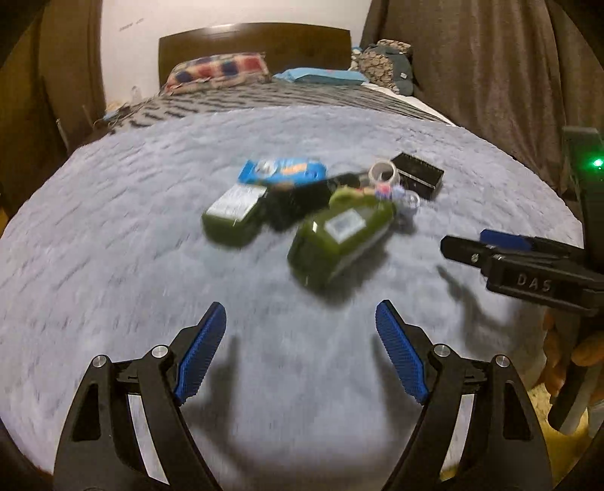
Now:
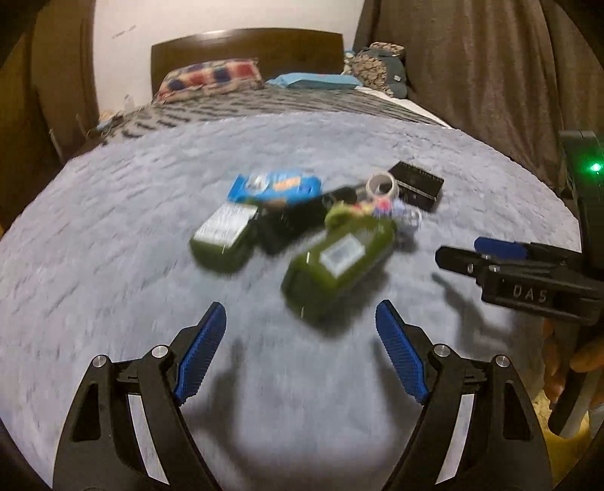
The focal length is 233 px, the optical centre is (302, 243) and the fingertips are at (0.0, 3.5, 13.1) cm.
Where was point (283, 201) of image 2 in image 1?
[290, 184]
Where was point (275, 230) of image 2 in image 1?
[282, 210]
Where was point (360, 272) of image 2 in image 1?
[361, 244]
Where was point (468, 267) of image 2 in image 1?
[472, 256]
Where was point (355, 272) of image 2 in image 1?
[356, 242]
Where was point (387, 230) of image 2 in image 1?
[386, 209]
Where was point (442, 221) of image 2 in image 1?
[441, 209]
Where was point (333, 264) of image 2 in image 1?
[337, 232]
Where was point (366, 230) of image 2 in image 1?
[367, 207]
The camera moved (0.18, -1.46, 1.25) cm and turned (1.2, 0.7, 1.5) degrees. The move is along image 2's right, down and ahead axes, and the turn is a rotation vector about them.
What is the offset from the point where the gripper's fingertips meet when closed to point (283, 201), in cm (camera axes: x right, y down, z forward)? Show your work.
Same point in image 1: (290, 184)
Lens distortion: small
Corrected for the turn = (290, 184) rotated by (-1.2, -0.7, -1.5) degrees = (286, 189)
Shift in y = 189 - 201 = -12 px
Pixels from centre = 189 - 243 = -54 px
Depth = (focal length · move down - pixels from centre · move ahead) / shift = (233 · (-1.46) - (-54) · 1.25) / (-12) = (-340.18 - (-67.5)) / (-12) = -272.68 / (-12) = 22.7 cm
Right of the camera = (x - centre x) · depth / focal length = (283 - 302) · 22.7 / 233 = -1.9 cm
Down from the camera = (y - centre y) · depth / focal length = (201 - 243) · 22.7 / 233 = -4.1 cm
Offset = (right, down, depth) - fingertips = (-1.9, -4.1, 22.7) - (0.0, 3.5, 13.1) = (-1.9, -7.6, 9.6) cm
Would closing now pinch that exact spot? no
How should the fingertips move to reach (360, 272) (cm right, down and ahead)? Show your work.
Same point in image 1: (361, 244)
Lens distortion: small
Corrected for the turn = (361, 244) rotated by (-1.2, -0.7, -1.5) degrees = (358, 247)
Shift in y = 247 - 272 = -25 px
Pixels from centre = 247 - 243 = 4 px
Depth = (focal length · move down - pixels from centre · move ahead) / shift = (233 · (-1.46) - 4 · 1.25) / (-25) = (-340.18 - 5) / (-25) = -345.18 / (-25) = 13.8 cm
Right of the camera ≈ 3.6 cm
Down from the camera ≈ 1.8 cm
Offset = (right, down, depth) - fingertips = (3.6, 1.8, 13.8) - (0.0, 3.5, 13.1) = (3.6, -1.7, 0.7) cm
Would closing now pinch that exact spot? maybe
